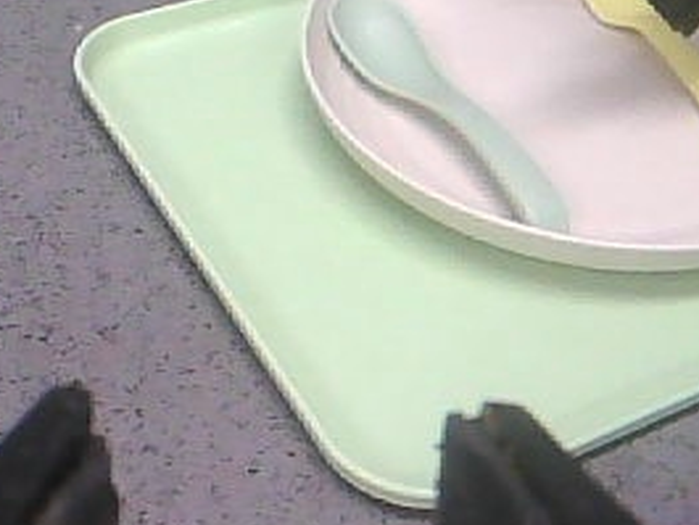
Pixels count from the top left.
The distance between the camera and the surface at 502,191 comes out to 0.471m.
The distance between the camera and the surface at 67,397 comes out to 0.112m.
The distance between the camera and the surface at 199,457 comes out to 0.380m.
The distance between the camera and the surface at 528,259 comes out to 0.447m.
